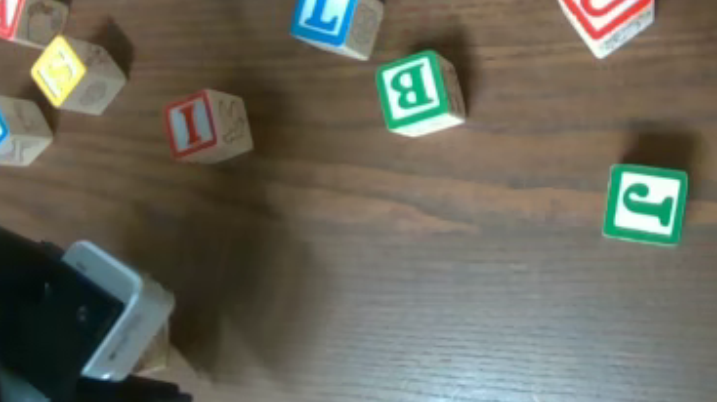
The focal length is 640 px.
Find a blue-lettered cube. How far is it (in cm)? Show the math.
Location: (337, 22)
Opposite edges: (296, 5), (378, 27)
Size in pixels = √((378 − 296)² + (27 − 5)²) = 85 px
Physical size ≈ 4.0 cm
Distance = focal length × physical size / size in pixels = 640 × 4.0 / 85 = 30.1 cm
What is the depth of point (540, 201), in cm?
29.9
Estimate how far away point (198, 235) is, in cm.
35.7
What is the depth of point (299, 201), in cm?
33.7
